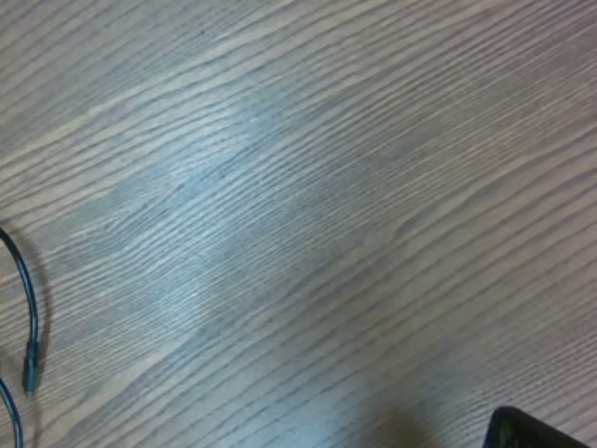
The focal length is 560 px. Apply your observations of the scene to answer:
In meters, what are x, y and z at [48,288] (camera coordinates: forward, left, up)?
(0.351, 0.167, -0.043)

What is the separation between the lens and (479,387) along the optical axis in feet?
1.24

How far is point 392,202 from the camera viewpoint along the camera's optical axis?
14.68 inches

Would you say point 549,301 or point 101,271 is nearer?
point 101,271

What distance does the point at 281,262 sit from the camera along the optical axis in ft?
1.20

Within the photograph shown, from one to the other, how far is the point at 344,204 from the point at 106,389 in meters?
0.20

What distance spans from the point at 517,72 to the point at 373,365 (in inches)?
8.28

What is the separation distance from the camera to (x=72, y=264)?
13.89 inches

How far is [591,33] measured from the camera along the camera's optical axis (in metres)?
0.39

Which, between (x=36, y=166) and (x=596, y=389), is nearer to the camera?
(x=36, y=166)

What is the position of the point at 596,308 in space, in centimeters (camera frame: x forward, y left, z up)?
(38.4, -18.8, -5.4)

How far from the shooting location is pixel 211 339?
0.36 meters

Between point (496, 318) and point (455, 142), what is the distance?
11.7 centimetres

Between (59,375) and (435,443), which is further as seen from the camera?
(435,443)

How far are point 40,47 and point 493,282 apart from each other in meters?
0.34

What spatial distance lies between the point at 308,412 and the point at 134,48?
26.7 centimetres

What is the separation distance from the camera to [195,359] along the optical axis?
0.36 meters

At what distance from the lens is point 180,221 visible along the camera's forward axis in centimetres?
36.0

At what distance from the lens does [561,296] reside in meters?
0.38

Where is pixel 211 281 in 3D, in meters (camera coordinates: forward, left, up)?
(0.361, 0.058, -0.038)

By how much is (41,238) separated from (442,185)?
0.27 meters
